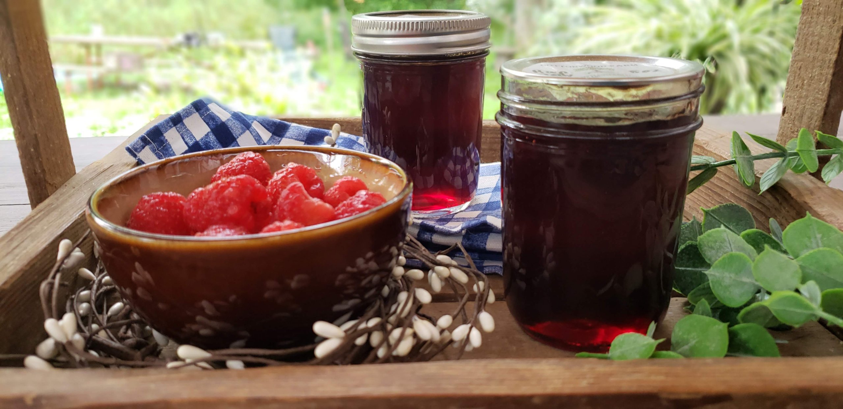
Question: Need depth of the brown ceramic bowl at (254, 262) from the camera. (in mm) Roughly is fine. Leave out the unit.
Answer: 273

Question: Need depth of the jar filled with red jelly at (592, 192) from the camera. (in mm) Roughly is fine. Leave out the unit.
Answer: 298

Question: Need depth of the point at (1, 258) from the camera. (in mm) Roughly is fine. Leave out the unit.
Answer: 325

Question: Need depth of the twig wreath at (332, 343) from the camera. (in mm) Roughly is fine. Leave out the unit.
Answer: 282

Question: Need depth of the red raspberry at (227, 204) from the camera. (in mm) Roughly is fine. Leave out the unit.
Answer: 300

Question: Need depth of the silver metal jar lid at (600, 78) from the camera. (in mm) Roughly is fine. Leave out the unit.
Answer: 284

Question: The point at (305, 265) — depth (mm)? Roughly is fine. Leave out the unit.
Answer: 279

